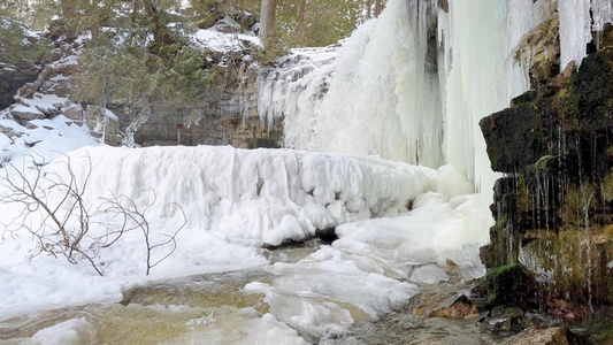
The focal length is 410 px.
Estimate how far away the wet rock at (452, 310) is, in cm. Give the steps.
Endpoints: (429, 315), (475, 306)
True size ≈ 32.9 cm
Size in pixels = sqrt((475 - 429)^2 + (315 - 306)^2) = 47 px
Depth = focal length * true size / size in pixels = 410 * 32.9 / 47 = 287.0 cm
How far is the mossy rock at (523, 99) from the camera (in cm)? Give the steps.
Endpoints: (510, 102), (536, 94)
True size ≈ 21.7 cm
Size in pixels = sqrt((536 - 510)^2 + (102 - 94)^2) = 27 px
Depth = focal length * true size / size in pixels = 410 * 21.7 / 27 = 329.5 cm
